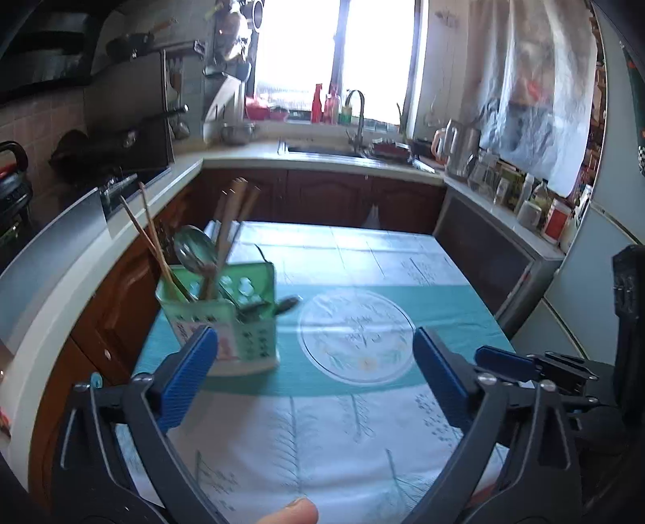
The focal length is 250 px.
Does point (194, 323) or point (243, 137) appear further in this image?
point (243, 137)

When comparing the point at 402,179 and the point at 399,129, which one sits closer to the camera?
the point at 402,179

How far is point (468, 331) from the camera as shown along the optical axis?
17.17 inches

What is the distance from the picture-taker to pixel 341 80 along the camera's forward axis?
4.786 ft

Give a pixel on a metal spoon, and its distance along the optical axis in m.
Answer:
(193, 250), 0.249 m

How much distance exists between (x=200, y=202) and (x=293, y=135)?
765mm

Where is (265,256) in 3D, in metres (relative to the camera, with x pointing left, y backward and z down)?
(0.125, -0.578, -0.002)

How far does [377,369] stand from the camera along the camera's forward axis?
362 mm

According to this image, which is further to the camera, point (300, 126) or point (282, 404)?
point (300, 126)

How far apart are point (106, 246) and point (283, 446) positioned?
0.511m

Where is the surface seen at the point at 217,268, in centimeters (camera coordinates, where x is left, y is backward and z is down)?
(11.3, -26.0, 1.3)

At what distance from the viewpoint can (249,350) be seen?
0.309 meters

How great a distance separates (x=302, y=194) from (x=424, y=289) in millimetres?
699

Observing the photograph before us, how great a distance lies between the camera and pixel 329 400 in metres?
0.311

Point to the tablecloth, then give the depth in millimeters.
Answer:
(362, 443), 257 millimeters

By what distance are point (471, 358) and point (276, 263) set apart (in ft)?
1.531

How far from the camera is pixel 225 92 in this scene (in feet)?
3.173

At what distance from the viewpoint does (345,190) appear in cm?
107.1

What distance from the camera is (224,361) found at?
30.9cm
